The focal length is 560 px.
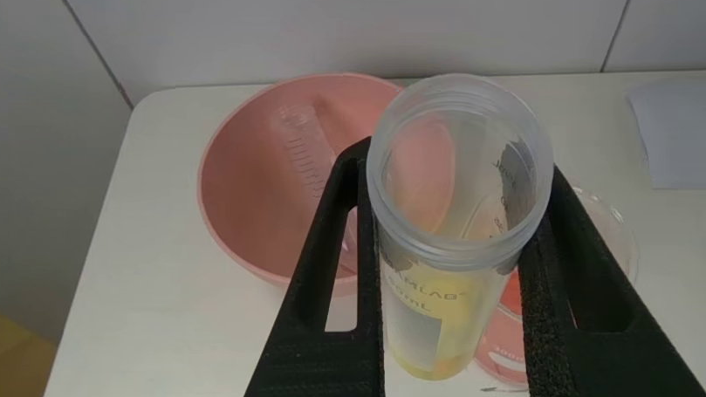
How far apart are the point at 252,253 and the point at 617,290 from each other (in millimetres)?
286

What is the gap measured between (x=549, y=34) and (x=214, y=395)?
34.6 centimetres

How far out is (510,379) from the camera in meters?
0.329

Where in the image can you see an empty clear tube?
[307, 156]

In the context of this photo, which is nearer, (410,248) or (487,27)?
(410,248)

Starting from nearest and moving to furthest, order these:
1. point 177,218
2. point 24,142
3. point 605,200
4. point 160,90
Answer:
1. point 605,200
2. point 177,218
3. point 160,90
4. point 24,142

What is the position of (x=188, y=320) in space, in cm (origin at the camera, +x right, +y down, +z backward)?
(-10.5, 7.8, -37.3)

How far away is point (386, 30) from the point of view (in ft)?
1.384

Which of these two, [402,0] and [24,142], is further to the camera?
[24,142]

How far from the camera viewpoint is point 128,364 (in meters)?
0.362

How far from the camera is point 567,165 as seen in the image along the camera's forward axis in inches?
15.91

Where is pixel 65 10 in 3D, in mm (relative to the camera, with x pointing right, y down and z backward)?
(-203, -134, -409)

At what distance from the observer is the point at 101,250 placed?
1.337ft

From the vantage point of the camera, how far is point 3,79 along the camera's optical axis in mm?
471

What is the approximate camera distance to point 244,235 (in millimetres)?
355

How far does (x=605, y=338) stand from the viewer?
0.241 ft

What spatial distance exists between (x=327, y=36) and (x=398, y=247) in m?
0.355

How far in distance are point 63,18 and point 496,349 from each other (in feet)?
1.230
